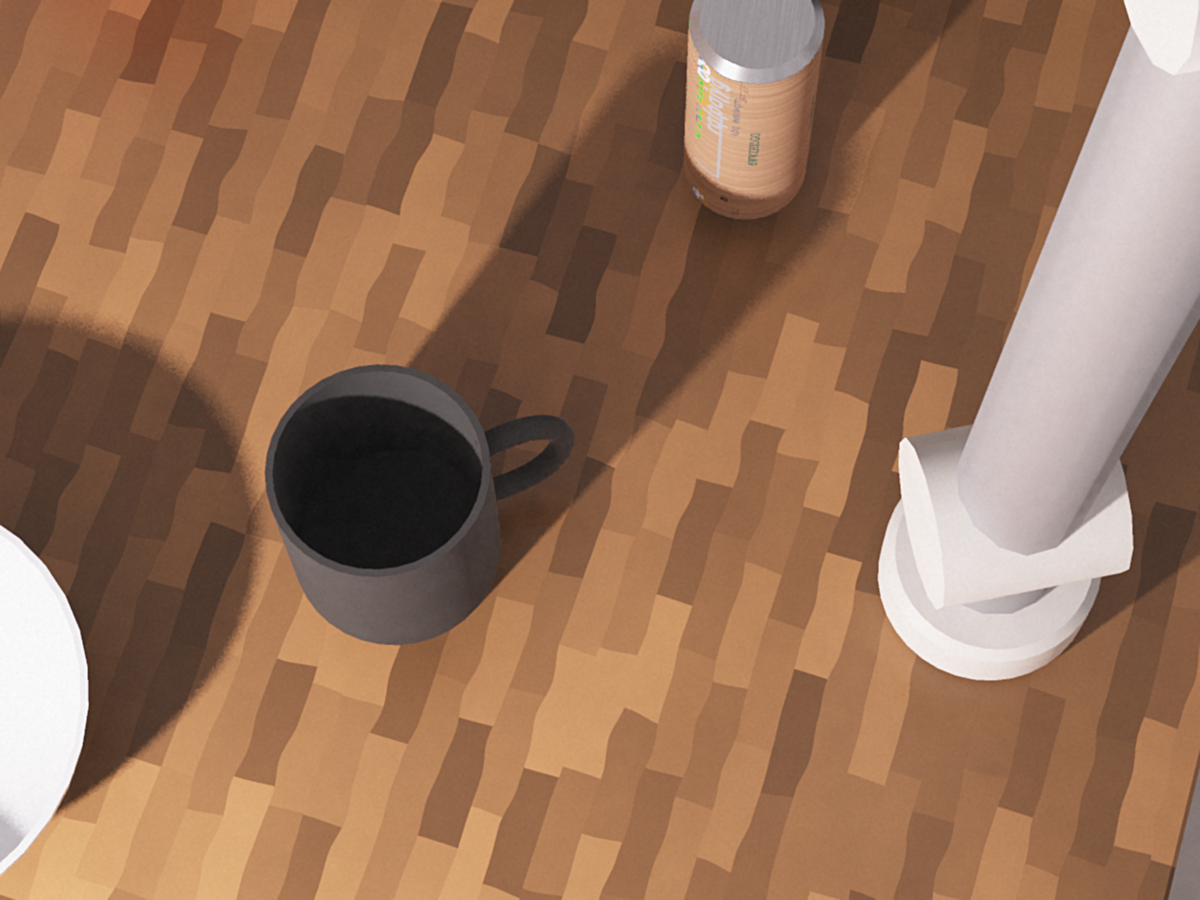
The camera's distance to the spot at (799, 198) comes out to 120.4 centimetres.
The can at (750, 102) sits 109.3 centimetres from the camera.
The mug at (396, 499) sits 115.4 centimetres from the camera.
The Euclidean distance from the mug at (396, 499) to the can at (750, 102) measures 22.2 centimetres.
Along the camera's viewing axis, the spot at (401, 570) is 105.0 centimetres out.
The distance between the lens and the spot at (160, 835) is 111.1 centimetres.
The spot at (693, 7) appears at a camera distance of 108.9 centimetres.
